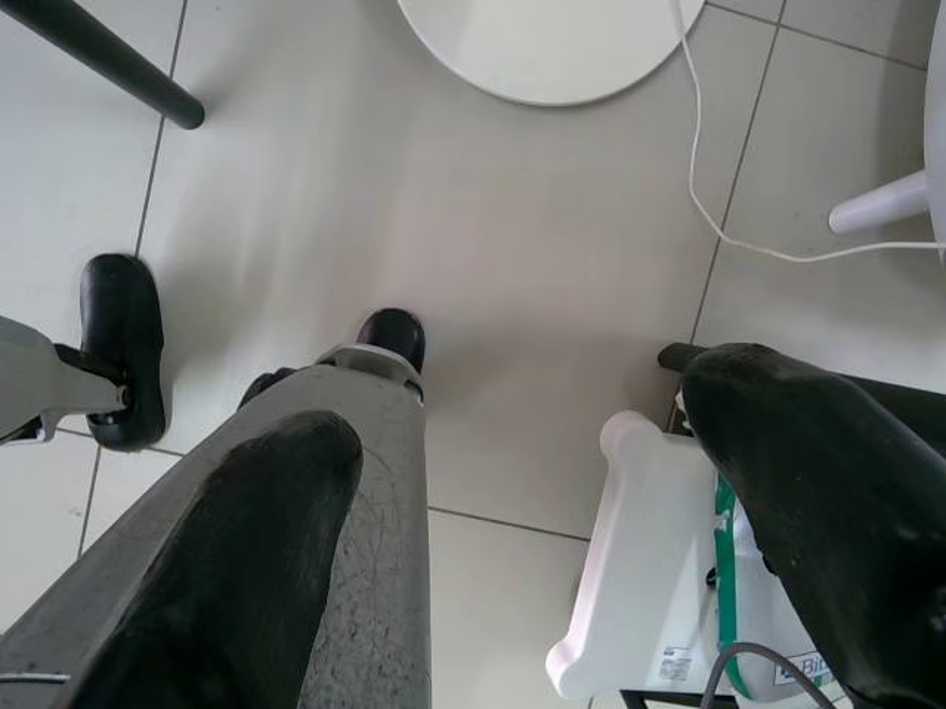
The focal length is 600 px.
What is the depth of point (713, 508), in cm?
41.2
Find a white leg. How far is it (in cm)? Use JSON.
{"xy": [897, 200], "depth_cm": 50.0}
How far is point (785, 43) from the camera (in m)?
0.624
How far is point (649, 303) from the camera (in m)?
0.625
